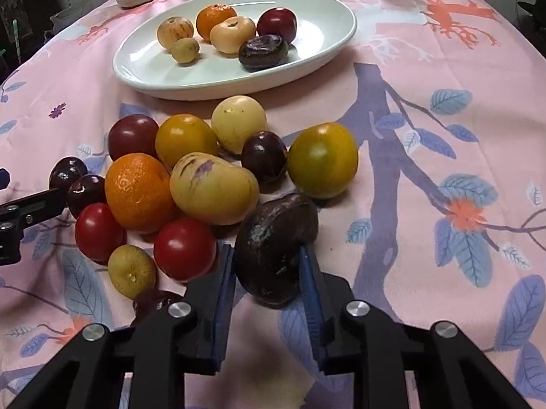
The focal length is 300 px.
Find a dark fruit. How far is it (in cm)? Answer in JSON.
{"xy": [276, 248], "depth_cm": 11.2}
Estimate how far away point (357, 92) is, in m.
0.225
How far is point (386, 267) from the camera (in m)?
0.134
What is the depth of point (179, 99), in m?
0.216
